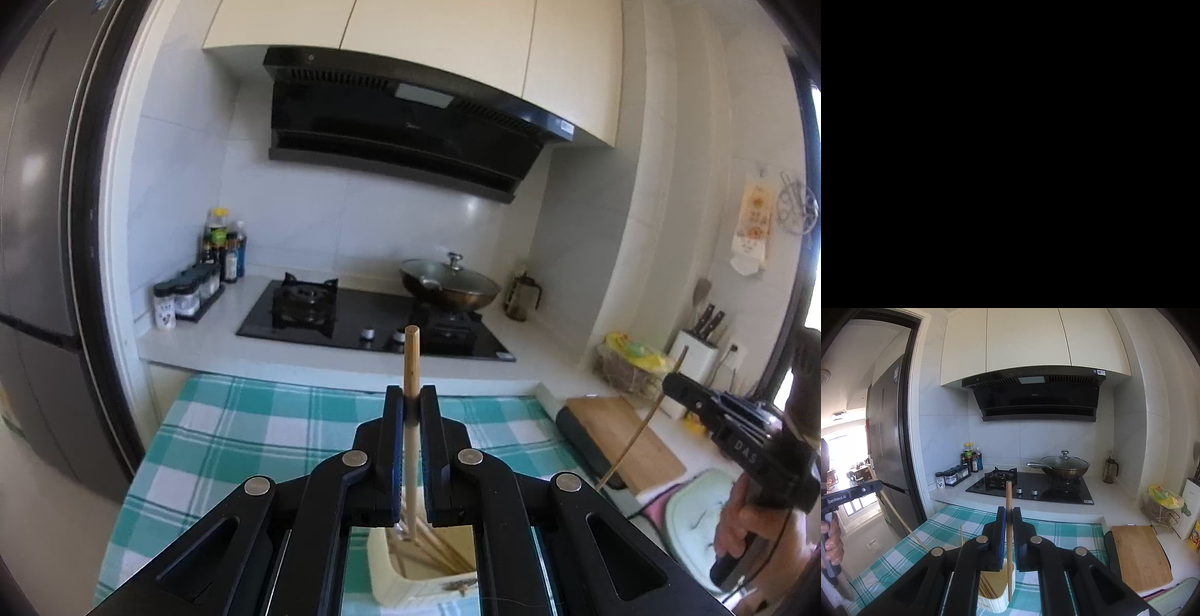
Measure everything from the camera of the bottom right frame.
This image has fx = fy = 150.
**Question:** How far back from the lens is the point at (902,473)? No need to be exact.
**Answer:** Depth: 85 centimetres.

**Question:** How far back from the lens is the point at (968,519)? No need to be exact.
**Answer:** Depth: 69 centimetres.

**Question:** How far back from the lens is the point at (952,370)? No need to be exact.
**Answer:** Depth: 78 centimetres.

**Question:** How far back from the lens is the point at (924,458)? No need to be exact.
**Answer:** Depth: 83 centimetres.

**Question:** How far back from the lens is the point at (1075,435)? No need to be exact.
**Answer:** Depth: 102 centimetres.

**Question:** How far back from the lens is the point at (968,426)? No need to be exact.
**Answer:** Depth: 127 centimetres.

